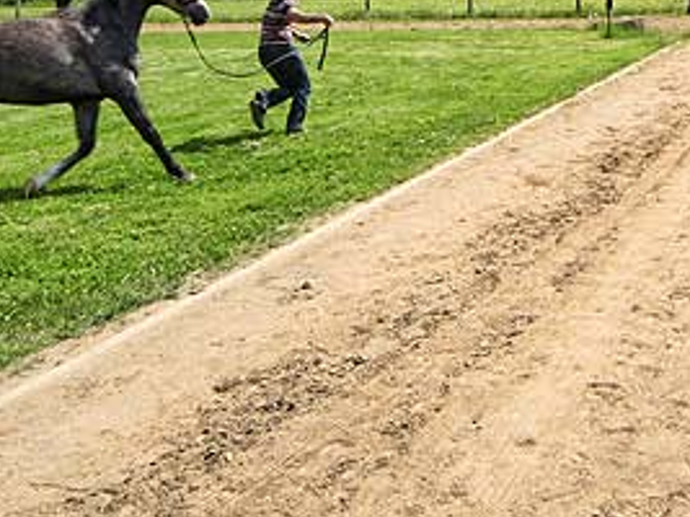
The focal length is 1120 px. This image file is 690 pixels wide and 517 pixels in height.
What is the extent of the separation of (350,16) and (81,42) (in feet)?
82.5

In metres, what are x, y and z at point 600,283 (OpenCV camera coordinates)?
(1.53, 0.15, 6.59)

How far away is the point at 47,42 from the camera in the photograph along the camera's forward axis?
10281 mm

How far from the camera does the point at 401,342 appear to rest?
19.7 feet

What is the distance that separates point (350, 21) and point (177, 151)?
71.5ft

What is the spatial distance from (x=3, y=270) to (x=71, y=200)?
213cm

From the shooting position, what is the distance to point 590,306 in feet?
20.3

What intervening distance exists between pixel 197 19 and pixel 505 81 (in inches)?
240

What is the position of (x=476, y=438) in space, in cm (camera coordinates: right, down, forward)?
(57, 74, 473)

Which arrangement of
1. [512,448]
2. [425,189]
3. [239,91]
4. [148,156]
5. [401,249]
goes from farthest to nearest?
[239,91] > [148,156] > [425,189] > [401,249] > [512,448]

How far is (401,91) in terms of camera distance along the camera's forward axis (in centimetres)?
1607

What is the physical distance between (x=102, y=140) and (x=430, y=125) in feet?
11.5

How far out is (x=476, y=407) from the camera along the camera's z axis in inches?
198

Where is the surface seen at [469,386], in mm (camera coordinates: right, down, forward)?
(599, 592, 5288)

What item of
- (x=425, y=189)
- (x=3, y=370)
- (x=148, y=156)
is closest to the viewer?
(x=3, y=370)

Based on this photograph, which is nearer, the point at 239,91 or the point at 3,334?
the point at 3,334

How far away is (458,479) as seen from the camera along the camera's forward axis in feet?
14.4

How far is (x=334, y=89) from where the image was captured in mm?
16820

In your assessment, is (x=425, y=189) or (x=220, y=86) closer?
(x=425, y=189)

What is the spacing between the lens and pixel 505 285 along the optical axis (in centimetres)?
676

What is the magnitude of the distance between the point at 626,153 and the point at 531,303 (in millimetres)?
4514

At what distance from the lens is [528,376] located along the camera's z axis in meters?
5.30
